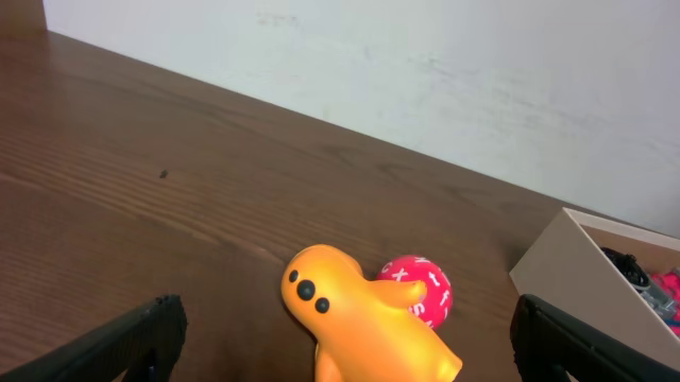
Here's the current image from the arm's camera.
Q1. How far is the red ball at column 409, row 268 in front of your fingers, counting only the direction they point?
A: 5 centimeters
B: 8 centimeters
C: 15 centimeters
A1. C

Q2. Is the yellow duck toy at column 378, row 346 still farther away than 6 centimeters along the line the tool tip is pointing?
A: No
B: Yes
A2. B

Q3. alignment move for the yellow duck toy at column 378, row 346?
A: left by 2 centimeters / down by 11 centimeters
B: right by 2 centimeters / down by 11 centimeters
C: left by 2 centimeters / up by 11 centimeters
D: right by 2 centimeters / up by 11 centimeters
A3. B

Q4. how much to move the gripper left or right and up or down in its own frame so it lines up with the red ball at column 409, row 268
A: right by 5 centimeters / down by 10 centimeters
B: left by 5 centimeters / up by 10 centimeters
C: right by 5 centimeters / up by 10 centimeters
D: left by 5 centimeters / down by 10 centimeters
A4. A

